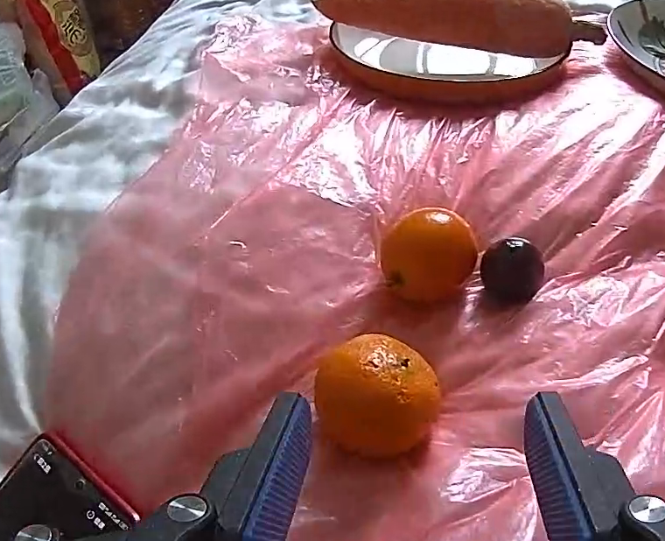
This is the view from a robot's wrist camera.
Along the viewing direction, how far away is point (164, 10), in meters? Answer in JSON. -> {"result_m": 1.543}
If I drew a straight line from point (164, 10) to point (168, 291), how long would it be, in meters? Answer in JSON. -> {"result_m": 1.638}
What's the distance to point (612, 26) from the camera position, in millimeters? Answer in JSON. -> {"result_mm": 334}
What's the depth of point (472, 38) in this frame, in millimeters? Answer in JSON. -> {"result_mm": 330}
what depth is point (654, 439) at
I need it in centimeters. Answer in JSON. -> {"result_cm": 14.9}
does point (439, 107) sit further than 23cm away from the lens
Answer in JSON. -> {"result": true}
